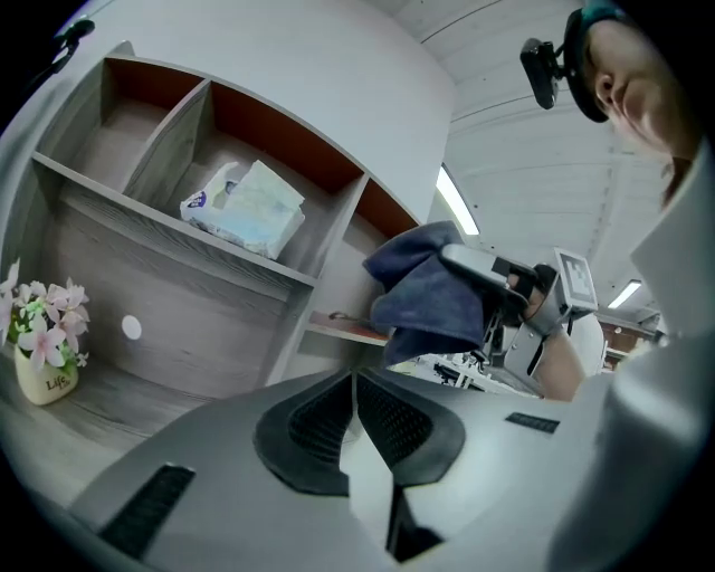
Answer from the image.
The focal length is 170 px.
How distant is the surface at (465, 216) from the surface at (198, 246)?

Close to 231.5 centimetres.

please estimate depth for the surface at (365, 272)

I'd say 45.5 centimetres.

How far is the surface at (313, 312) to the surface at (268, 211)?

The distance is about 24.2 centimetres.

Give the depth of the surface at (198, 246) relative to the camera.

About 23.0 centimetres from the camera.

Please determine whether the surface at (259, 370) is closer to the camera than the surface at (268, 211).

No.

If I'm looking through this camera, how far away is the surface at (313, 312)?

Roughly 37.3 centimetres from the viewpoint.

